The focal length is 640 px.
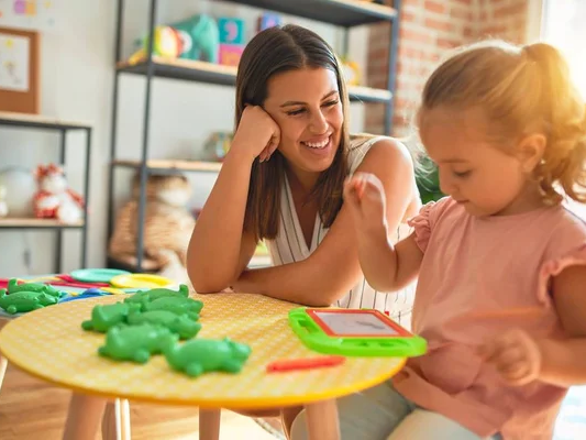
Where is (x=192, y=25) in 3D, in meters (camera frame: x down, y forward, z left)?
(-0.85, 2.82, 0.44)

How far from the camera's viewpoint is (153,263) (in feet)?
8.98

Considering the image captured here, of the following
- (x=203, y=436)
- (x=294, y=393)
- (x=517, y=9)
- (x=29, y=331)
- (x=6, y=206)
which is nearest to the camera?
(x=294, y=393)

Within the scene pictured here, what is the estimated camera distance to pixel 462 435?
749mm

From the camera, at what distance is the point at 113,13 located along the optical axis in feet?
9.40

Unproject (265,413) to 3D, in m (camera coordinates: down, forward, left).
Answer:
(0.33, 1.12, 0.05)

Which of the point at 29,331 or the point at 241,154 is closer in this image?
the point at 29,331

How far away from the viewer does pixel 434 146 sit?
0.84 metres

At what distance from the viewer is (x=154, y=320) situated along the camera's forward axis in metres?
0.77

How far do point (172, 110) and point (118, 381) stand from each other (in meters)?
2.56

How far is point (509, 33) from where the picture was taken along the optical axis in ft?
11.6

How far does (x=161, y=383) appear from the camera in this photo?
2.01 feet

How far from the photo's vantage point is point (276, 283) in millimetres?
1100

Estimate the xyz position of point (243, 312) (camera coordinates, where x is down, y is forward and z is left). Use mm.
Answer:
(132, 917, 70)

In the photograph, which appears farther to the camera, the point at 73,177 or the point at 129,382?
the point at 73,177

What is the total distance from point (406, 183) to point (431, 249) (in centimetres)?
27

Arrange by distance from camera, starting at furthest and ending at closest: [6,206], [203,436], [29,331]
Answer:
[6,206], [203,436], [29,331]

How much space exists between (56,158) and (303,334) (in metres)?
2.33

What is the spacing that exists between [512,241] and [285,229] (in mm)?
578

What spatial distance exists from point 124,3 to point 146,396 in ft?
8.65

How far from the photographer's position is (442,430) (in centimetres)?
75

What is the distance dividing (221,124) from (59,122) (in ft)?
2.90
